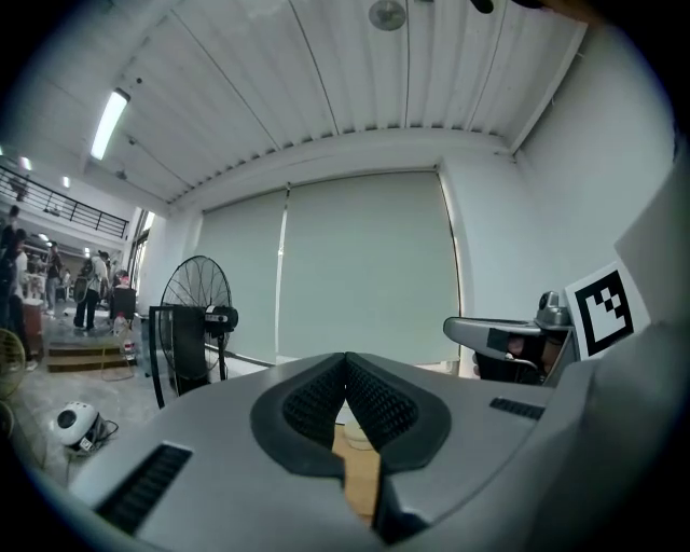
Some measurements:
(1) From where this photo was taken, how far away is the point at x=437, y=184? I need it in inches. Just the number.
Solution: 66.5
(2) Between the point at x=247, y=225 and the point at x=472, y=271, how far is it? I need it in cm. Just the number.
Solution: 278.0
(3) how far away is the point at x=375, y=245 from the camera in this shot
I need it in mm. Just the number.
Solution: 1701
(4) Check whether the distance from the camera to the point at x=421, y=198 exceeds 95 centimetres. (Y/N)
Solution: Y.
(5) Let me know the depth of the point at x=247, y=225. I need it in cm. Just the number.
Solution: 212.1
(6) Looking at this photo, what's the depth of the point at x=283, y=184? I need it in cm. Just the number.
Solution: 206.8
